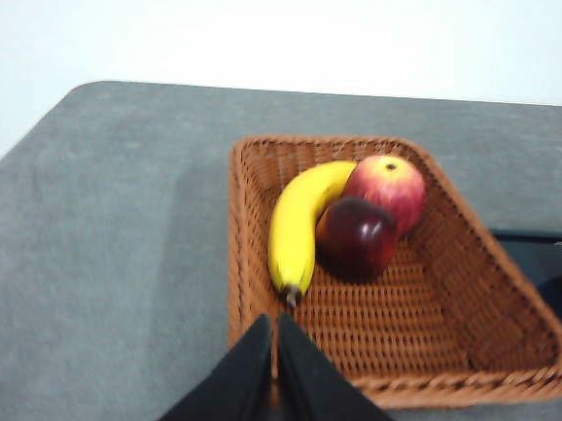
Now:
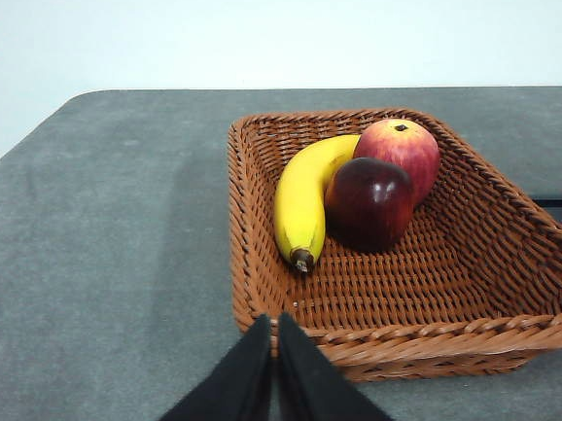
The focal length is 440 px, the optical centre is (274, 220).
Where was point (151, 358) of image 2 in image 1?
[151, 377]
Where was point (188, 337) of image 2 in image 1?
[184, 358]
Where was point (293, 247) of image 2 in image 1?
[284, 280]
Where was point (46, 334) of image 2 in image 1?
[54, 348]
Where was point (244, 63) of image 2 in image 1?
[246, 64]
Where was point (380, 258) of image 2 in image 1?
[363, 288]
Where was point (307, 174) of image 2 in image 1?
[301, 204]
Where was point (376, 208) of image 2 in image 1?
[362, 248]
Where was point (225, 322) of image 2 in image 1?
[218, 344]
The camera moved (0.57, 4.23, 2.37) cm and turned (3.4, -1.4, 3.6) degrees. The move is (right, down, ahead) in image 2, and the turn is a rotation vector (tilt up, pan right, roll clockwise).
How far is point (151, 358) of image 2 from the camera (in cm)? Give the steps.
Same point in image 1: (151, 377)
Lens distortion: small
Without the rotation = (151, 377) rotated by (-3.4, 1.4, -3.6) degrees = (171, 413)
Parallax in y = 413 - 358 = 55 px
Pixels from centre = 413 - 220 = 193 px
Depth = (focal length * move down - pixels from centre * move ahead) / parallax = (440 * 4.23 - 193 * 2.37) / 55 = (1861.2 - 457.41) / 55 = 1403.79 / 55 = 25.5 cm
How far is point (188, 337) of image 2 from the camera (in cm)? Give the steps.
Same point in image 1: (184, 358)
Lens distortion: small
Without the rotation = (184, 358) rotated by (-3.4, 1.4, -3.6) degrees = (203, 392)
Parallax in y = 392 - 337 = 55 px
Pixels from centre = 392 - 220 = 172 px
Depth = (focal length * move down - pixels from centre * move ahead) / parallax = (440 * 4.23 - 172 * 2.37) / 55 = (1861.2 - 407.64) / 55 = 1453.56 / 55 = 26.4 cm
